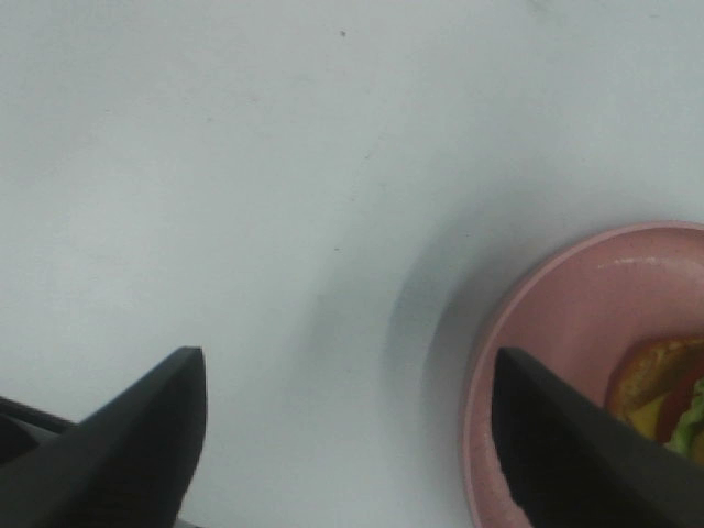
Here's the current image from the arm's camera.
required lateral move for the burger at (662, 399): right
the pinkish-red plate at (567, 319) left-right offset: right 10.7 centimetres
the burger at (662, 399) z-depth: 23.5 centimetres
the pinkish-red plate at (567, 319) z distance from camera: 27.0 centimetres
